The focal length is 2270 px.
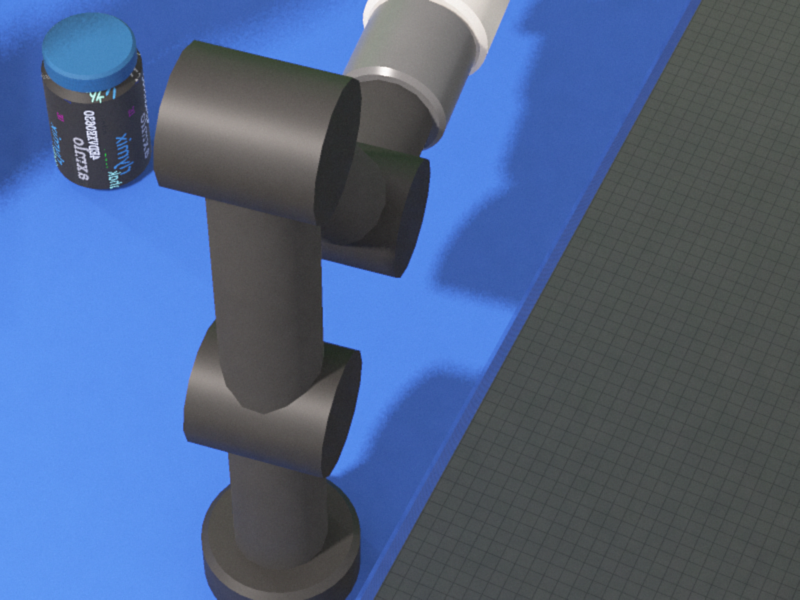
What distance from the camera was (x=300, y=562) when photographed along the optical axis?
1.230 meters

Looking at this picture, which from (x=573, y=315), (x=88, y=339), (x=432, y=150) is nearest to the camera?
(x=88, y=339)

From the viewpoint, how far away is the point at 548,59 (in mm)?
1516

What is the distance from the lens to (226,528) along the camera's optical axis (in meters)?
1.246

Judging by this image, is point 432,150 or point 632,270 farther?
point 632,270

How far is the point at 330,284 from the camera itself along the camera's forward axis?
1.396m

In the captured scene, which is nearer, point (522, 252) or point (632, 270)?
point (522, 252)

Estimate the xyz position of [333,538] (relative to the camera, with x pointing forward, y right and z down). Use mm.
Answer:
(1243, -36, 131)

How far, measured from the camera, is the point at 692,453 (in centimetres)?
220.1

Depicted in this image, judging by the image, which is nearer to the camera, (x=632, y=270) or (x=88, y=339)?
(x=88, y=339)

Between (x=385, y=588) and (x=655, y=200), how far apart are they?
0.553m

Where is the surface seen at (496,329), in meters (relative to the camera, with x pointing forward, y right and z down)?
(1.377, 0.059, 0.018)

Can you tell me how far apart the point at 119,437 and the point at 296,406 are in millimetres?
244

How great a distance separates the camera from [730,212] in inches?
94.07

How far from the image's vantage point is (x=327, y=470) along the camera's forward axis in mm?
1140

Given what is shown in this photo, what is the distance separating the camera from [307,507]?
3.910 ft

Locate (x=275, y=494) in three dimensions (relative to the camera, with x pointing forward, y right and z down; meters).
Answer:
(1.172, -0.064, 0.100)

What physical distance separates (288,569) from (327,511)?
0.140 ft

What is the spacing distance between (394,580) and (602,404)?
287 millimetres

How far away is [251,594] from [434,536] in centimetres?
92.4

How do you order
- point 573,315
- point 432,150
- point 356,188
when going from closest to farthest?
point 356,188, point 432,150, point 573,315

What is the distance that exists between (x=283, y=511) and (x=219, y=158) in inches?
11.08

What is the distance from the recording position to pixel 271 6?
154.3 centimetres
